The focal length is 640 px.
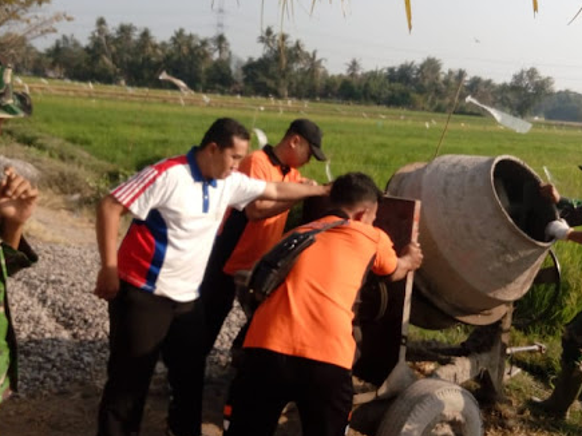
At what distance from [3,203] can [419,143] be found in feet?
76.8

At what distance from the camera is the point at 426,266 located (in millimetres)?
3563

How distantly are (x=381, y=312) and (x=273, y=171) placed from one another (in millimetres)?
1163

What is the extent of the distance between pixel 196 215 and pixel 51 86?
4783 centimetres

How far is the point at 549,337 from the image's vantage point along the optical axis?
6052 mm

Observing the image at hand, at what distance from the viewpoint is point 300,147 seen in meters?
4.02

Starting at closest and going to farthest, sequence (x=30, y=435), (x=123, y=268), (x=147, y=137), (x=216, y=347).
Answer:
(x=123, y=268) < (x=30, y=435) < (x=216, y=347) < (x=147, y=137)

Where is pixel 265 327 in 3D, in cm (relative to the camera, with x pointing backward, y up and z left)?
(-257, -44, 10)

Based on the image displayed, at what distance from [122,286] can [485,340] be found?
7.83 feet

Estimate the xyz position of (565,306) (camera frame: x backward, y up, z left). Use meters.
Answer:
(-6.23, -0.86, -2.65)

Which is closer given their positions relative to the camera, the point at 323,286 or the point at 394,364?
the point at 323,286

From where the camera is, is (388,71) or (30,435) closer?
(30,435)

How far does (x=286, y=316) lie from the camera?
255 centimetres

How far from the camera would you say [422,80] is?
7395 centimetres

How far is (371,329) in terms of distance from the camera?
357 centimetres

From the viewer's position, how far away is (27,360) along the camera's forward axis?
4467 millimetres

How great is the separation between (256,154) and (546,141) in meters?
30.3

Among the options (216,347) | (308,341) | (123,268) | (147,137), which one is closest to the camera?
(308,341)

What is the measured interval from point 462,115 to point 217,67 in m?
25.9

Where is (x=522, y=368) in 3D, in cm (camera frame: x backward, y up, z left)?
(-548, -128, -197)

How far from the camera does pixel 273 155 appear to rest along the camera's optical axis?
13.4 ft

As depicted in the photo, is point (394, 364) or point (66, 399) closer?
point (394, 364)

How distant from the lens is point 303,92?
234ft
